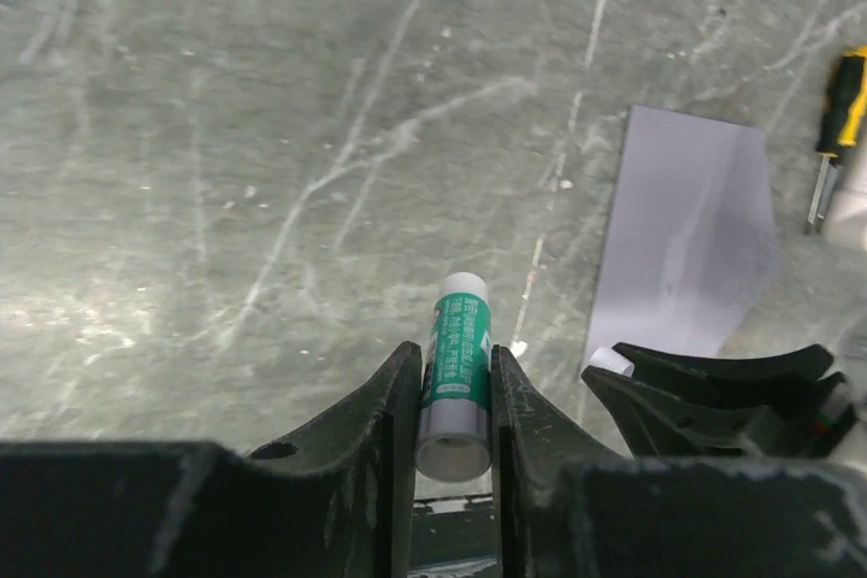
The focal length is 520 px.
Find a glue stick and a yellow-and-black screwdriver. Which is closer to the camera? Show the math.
Glue stick: pixel (450, 448), depth ≈ 12.7 cm
Yellow-and-black screwdriver: pixel (851, 81), depth ≈ 43.4 cm
Depths: 12.7 < 43.4
Closer to the camera: glue stick
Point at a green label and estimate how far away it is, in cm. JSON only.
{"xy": [458, 340], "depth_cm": 15.3}
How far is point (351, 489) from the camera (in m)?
0.066
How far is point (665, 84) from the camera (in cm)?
37.9
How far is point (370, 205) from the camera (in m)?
0.315
